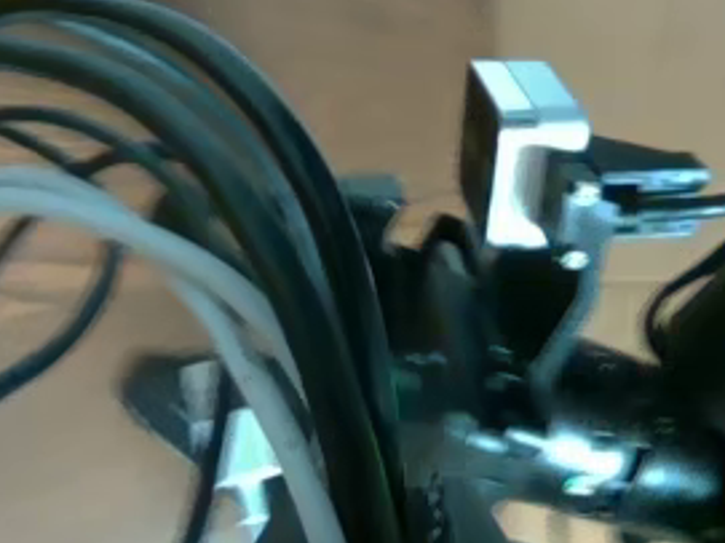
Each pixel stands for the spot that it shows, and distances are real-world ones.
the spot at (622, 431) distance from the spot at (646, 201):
0.080 m.
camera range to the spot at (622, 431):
0.262 m.
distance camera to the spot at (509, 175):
0.217 m.
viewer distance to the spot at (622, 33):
0.919 m.
